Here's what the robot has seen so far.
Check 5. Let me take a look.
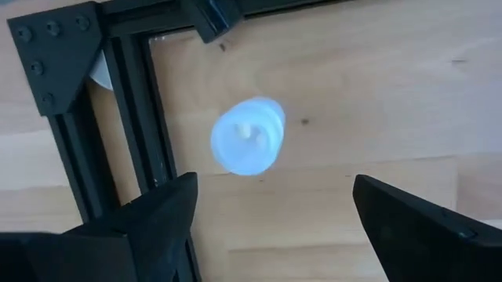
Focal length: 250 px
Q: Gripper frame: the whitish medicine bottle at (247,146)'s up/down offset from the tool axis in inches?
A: Around 0.6 inches up, I think.
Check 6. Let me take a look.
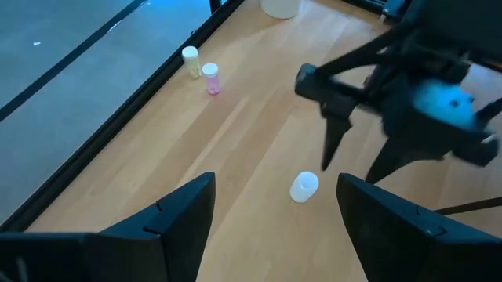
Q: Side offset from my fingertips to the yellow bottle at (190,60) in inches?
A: Approximately 4.9 inches left.
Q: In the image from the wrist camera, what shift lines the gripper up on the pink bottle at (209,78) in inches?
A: 3.4 inches left and 0.4 inches up in the tool frame.
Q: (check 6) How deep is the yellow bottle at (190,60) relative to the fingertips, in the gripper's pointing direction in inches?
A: About 15.2 inches.
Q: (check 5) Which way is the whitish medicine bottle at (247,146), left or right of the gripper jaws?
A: left
